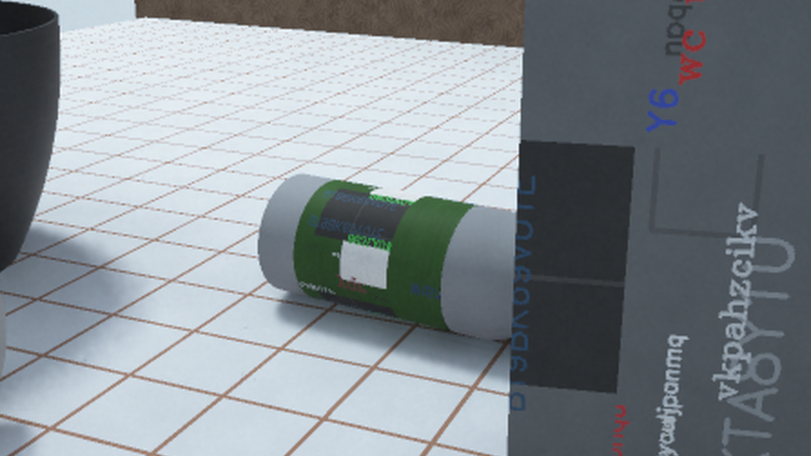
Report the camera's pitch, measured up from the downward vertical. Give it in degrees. 70
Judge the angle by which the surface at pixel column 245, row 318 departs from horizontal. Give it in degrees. 0
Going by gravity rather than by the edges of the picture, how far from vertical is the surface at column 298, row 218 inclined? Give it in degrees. 37
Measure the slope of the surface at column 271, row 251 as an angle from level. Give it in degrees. 89
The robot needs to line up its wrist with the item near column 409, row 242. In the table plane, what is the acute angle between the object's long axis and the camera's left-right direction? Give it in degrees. 30
